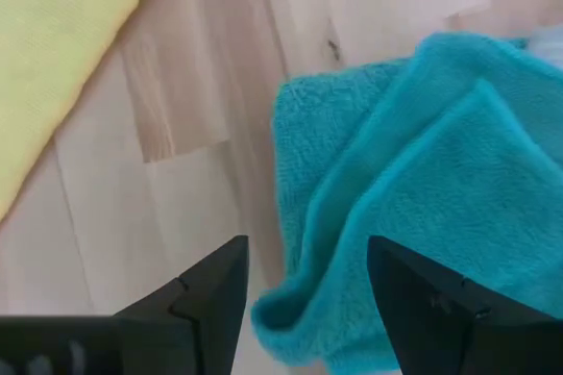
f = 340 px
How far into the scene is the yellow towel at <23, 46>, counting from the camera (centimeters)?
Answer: ~16.9 centimeters
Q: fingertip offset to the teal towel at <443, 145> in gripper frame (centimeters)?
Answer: right by 5.3 centimeters, up by 2.7 centimeters and forward by 3.1 centimeters
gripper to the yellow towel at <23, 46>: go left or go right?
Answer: left
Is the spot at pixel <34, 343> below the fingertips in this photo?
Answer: yes
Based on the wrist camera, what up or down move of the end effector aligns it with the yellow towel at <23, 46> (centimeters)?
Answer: up by 6.4 centimeters
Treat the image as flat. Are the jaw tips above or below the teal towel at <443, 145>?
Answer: below
